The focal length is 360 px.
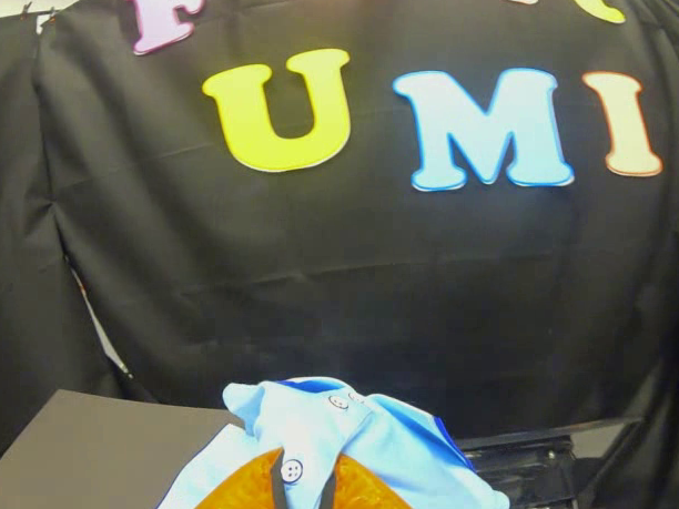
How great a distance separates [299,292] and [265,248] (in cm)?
14.7

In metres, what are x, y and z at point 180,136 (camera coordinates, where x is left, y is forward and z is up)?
(0.364, 0.763, 0.333)

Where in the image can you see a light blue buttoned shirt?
(348, 436)

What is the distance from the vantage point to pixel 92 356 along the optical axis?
810mm

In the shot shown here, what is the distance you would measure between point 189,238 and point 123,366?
52.6cm

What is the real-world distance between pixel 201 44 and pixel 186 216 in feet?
1.648

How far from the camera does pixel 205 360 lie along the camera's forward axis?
3.104 feet

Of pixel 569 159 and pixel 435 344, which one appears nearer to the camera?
pixel 569 159

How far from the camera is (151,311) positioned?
88.6 cm

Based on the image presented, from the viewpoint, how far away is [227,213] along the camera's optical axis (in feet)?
2.723

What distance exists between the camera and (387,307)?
0.868 meters

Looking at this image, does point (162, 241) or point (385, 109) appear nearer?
point (385, 109)

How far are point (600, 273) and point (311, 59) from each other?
2.805 ft

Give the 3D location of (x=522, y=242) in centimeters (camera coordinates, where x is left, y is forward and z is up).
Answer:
(-40.6, 74.1, 4.4)

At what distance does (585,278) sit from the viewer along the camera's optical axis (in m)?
0.726

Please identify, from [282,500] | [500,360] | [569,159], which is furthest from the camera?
[500,360]

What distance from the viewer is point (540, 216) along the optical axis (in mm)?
709

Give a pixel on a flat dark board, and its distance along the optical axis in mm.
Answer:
[82, 469], 265 mm

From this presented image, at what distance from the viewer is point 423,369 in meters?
0.907
